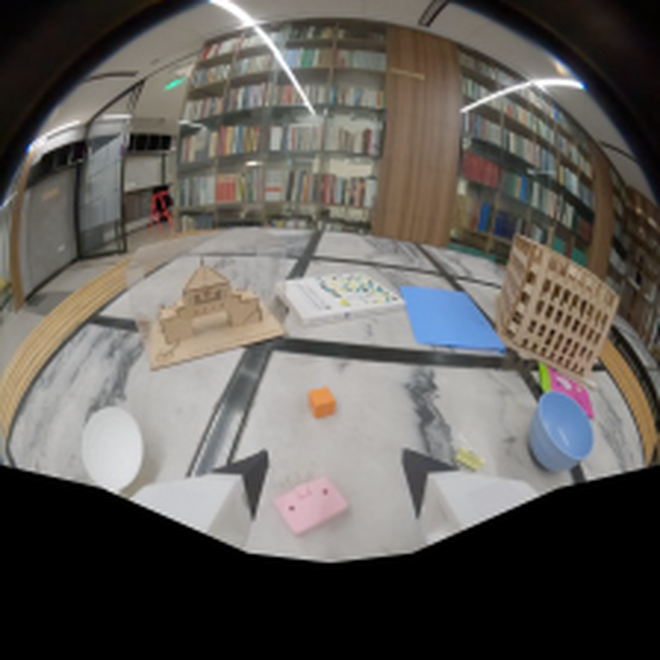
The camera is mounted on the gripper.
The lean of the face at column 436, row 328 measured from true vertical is 87 degrees.
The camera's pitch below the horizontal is 32 degrees.
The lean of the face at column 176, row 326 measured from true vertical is 3 degrees.
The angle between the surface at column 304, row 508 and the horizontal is 1 degree.
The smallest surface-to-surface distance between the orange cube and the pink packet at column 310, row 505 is 10.5 cm.
